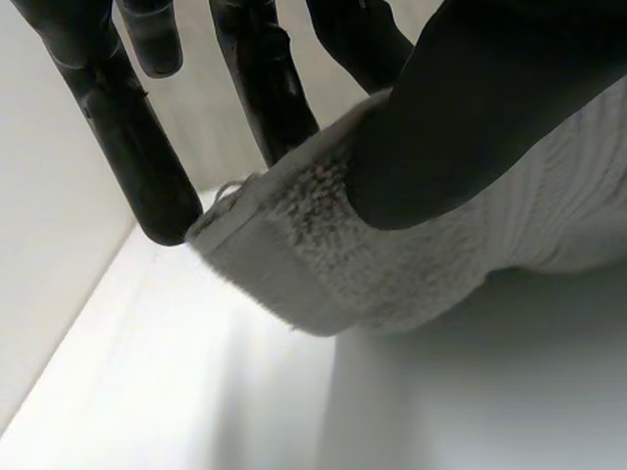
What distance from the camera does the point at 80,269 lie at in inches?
22.21

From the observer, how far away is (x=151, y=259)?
0.574 m

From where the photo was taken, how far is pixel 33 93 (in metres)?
0.579

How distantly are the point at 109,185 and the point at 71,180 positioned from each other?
0.091 meters

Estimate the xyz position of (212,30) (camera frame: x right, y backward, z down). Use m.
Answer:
(-0.131, -0.665, -0.265)

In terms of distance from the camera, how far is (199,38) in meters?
0.669

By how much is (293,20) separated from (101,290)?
0.411 m

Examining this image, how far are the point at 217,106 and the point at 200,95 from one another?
0.027 meters

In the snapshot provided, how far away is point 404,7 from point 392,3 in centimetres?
1.6

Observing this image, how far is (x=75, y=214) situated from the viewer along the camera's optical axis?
0.587 meters

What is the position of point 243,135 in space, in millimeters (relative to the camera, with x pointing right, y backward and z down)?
(-98, -724, -139)

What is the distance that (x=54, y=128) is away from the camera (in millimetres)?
601

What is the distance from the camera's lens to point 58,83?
2.093 ft

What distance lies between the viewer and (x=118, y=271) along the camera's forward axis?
22.66 inches

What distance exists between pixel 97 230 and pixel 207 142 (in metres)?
0.195

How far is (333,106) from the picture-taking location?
716 millimetres

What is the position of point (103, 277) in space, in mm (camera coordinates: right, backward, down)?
(-234, -575, 48)
